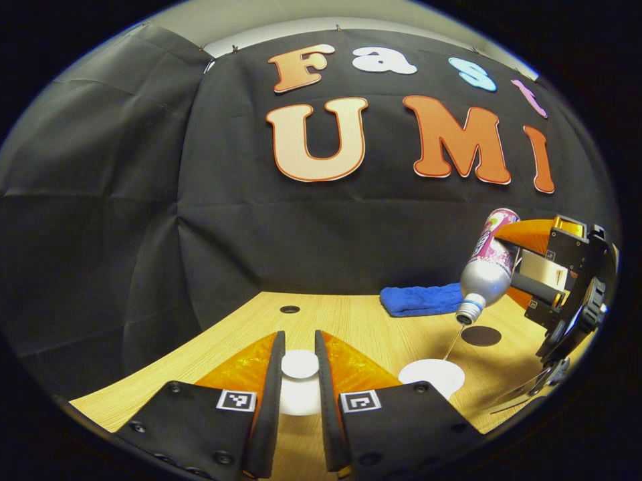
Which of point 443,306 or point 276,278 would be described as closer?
point 443,306

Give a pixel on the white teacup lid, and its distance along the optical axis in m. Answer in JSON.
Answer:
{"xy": [300, 365], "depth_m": 0.096}

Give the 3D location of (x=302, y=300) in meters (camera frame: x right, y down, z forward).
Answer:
(-0.055, 0.215, 0.642)

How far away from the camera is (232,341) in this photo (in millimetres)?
360

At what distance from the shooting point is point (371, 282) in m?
0.648

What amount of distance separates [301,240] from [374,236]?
22.1 centimetres

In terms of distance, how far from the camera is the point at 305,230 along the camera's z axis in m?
0.647

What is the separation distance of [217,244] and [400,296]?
59.4 centimetres

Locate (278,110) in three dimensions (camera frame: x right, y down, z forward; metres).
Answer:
(-0.125, -0.488, 0.574)

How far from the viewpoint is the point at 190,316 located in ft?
1.957

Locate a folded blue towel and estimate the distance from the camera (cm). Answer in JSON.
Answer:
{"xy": [420, 300], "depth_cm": 52.6}

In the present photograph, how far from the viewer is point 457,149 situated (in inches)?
19.28

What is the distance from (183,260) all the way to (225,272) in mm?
152

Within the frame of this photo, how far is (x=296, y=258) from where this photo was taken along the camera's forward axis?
671mm

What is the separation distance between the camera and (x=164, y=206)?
51.4cm

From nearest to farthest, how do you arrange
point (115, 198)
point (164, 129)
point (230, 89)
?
1. point (115, 198)
2. point (164, 129)
3. point (230, 89)

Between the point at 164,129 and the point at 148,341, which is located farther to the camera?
the point at 164,129

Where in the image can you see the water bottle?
(487, 267)

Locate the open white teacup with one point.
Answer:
[431, 375]

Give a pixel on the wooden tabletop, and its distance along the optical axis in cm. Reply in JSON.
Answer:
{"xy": [362, 321], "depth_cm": 48.7}

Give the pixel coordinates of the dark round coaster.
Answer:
(481, 336)

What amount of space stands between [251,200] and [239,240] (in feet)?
0.496

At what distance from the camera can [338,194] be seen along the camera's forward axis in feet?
1.987
